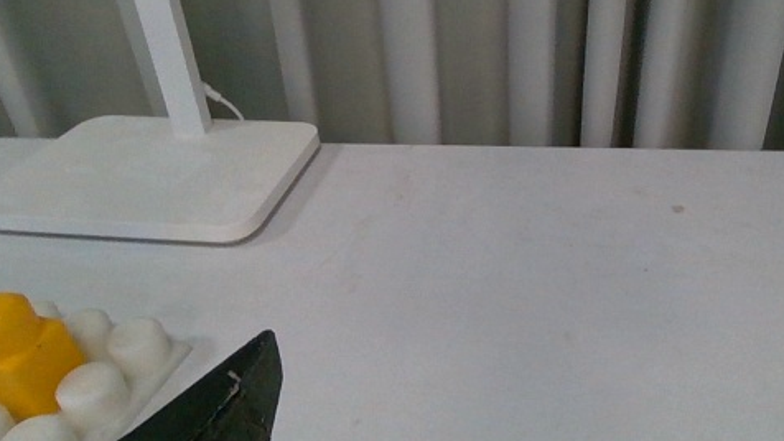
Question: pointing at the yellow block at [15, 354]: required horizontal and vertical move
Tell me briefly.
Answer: Adjust 7.7 inches left and 4.4 inches down.

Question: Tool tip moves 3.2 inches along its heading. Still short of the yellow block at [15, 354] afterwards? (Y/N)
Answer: Y.

